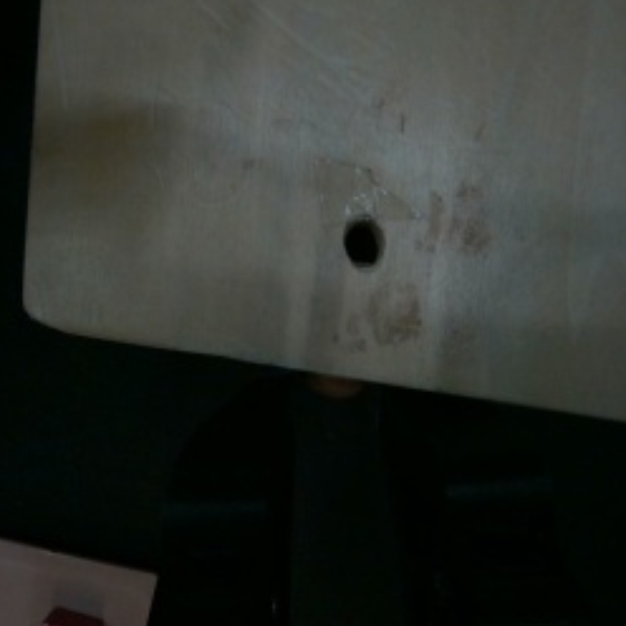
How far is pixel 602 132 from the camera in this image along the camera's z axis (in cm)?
8.5

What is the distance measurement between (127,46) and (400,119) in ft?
0.190

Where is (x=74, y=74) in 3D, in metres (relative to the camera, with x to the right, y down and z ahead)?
(-0.050, -0.037, 0.081)

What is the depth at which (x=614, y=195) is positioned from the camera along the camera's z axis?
85mm

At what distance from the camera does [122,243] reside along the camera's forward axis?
0.082m

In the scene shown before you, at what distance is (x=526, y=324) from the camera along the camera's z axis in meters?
0.086

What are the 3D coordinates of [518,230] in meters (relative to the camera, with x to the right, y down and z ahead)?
(0.045, -0.013, 0.085)

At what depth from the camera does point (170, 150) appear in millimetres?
82

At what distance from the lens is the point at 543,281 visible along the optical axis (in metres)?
0.086

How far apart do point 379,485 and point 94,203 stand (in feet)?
0.494

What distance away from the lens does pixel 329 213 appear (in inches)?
3.29

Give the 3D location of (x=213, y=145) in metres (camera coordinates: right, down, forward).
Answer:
(-0.021, -0.026, 0.082)

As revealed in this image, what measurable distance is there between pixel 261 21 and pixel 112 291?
52 millimetres

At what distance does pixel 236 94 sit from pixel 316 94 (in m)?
0.017

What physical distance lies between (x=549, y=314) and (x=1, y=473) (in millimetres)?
234

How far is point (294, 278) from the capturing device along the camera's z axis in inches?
3.30

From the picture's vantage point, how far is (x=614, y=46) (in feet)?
0.274

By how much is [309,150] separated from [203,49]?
0.027 meters
